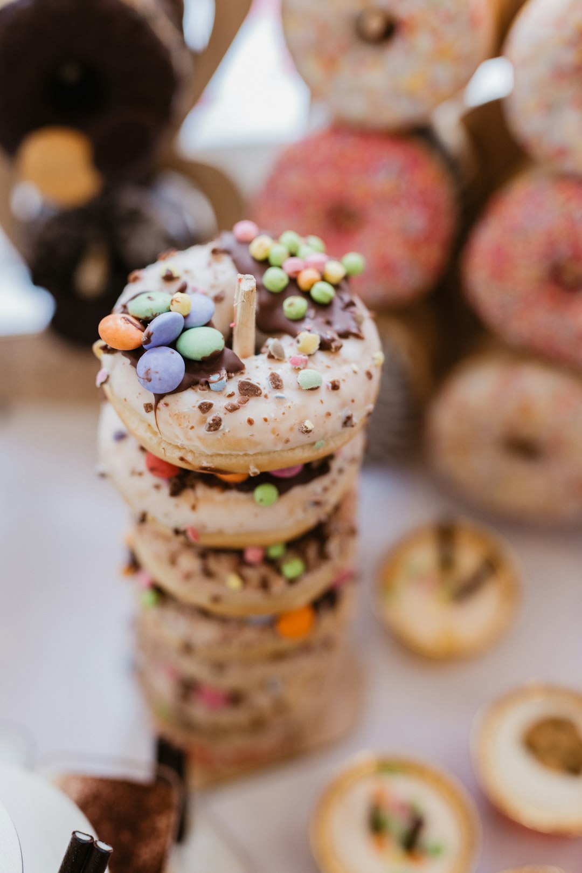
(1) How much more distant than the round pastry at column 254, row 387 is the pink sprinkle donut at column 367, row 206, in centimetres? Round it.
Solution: 13 centimetres
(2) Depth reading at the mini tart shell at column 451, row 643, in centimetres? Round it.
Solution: 47 centimetres
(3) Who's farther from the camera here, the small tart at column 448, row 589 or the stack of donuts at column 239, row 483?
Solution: the small tart
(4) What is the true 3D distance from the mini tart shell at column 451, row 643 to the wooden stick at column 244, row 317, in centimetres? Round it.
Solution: 22 centimetres
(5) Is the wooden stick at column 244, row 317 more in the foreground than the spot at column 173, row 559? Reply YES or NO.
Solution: YES
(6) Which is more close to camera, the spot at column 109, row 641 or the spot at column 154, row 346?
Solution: the spot at column 154, row 346
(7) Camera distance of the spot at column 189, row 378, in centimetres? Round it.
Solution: 31 centimetres
